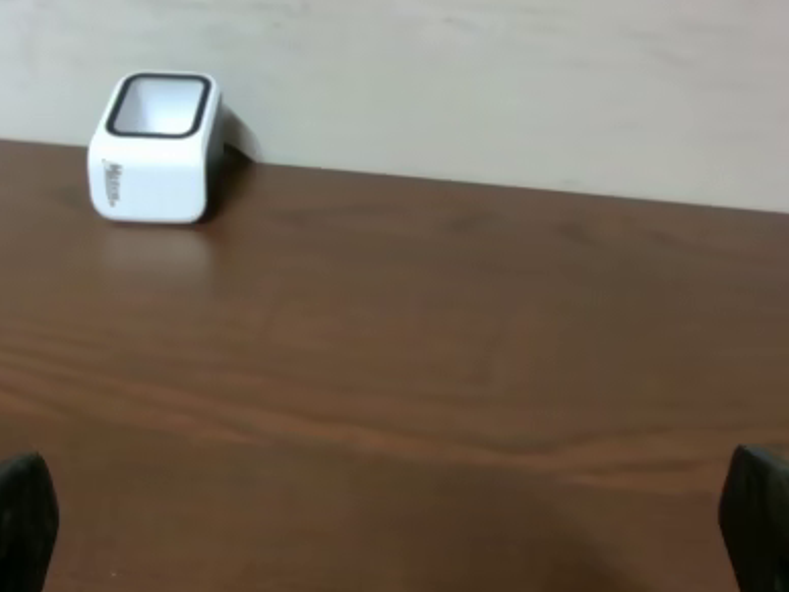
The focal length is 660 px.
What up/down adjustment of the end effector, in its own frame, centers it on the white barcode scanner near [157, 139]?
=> down 43 millimetres
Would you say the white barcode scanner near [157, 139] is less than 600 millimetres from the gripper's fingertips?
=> yes
